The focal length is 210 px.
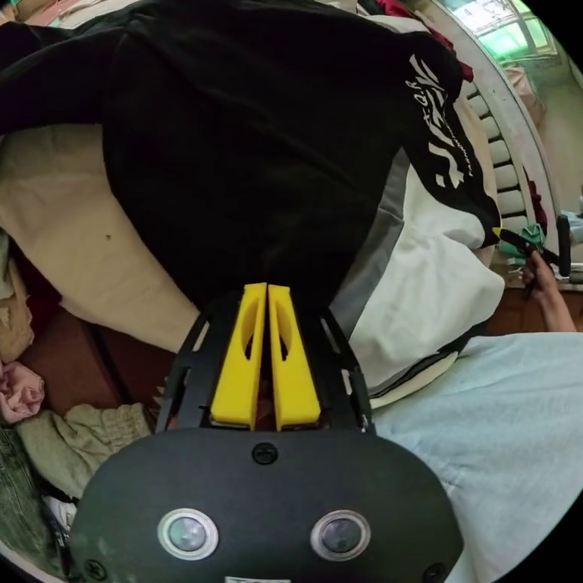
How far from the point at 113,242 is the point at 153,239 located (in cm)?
3.7

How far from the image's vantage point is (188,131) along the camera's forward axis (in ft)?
0.370

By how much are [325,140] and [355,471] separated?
0.222 metres

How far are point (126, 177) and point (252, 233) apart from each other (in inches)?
4.30

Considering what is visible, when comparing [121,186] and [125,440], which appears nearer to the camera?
[121,186]

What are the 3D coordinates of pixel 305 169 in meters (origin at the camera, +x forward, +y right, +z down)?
(0.161, 0.014, -0.101)

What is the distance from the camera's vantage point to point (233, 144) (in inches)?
5.19

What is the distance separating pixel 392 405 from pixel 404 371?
0.128ft

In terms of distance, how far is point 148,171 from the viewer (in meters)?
0.117

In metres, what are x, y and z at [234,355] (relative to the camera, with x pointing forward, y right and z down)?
(0.078, -0.021, 0.025)

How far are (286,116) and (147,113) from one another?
112 mm

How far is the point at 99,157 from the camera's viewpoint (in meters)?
0.115

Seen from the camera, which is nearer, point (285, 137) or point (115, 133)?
point (115, 133)

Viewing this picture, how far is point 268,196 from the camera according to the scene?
15.2 centimetres

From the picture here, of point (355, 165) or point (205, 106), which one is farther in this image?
point (355, 165)

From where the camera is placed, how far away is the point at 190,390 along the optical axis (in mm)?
64

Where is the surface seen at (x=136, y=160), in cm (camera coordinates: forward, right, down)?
(10.9, -10.8, -9.5)

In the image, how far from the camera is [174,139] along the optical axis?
0.363ft

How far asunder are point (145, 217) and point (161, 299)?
0.218 ft

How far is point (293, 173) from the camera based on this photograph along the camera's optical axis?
0.512 feet

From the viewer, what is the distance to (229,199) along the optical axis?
0.143 meters
